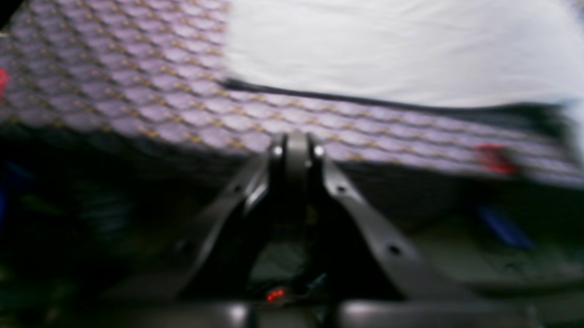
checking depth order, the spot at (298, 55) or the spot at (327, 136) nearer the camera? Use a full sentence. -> Between the spot at (298, 55) and the spot at (327, 136), the one more in the foreground is the spot at (327, 136).
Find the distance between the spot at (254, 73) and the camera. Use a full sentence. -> The camera sees the spot at (254, 73) at a depth of 28.4 cm.
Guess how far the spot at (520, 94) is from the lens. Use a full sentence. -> The spot at (520, 94) sits 34.5 cm from the camera.
